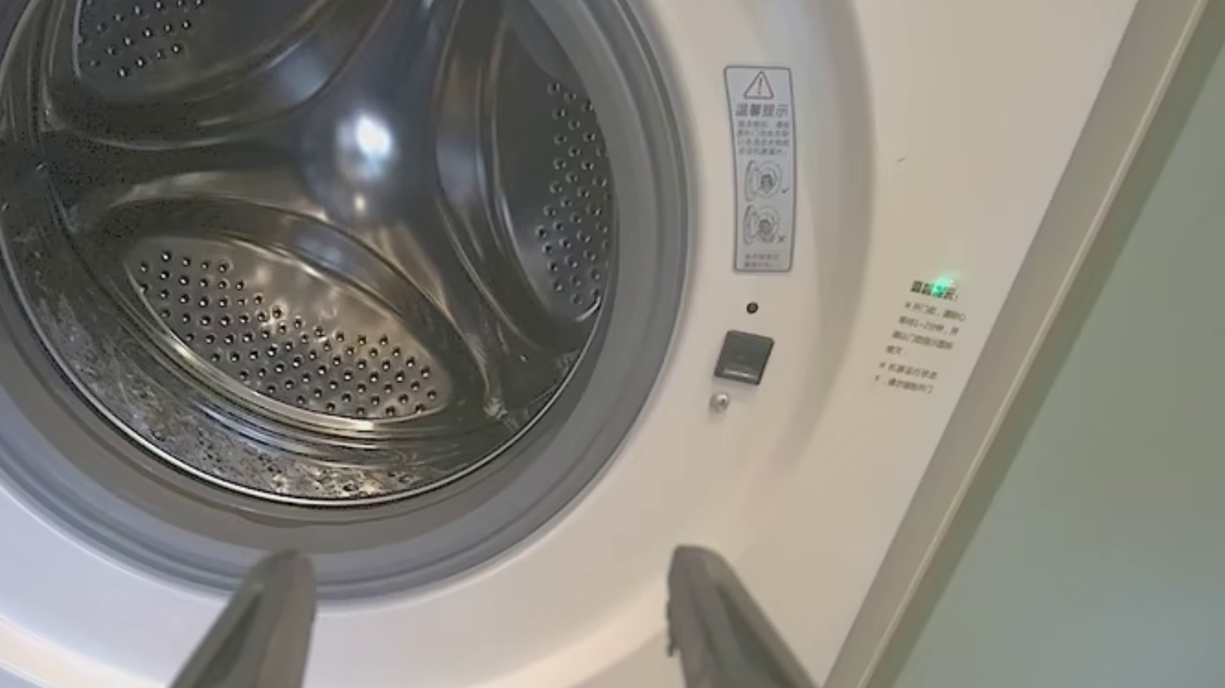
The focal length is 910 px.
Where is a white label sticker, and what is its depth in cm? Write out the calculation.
Position in the image: (755, 83)
Opposite edges: (758, 67), (768, 271)
Size in the image = sqrt((768 - 758)^2 + (271 - 67)^2) = 204 px
Physical size ≈ 8.0 cm
Depth = focal length * physical size / size in the image = 910 * 8.0 / 204 = 35.7 cm
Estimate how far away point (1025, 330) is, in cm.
40.7
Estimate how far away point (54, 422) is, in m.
0.428
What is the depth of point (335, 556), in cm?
45.5
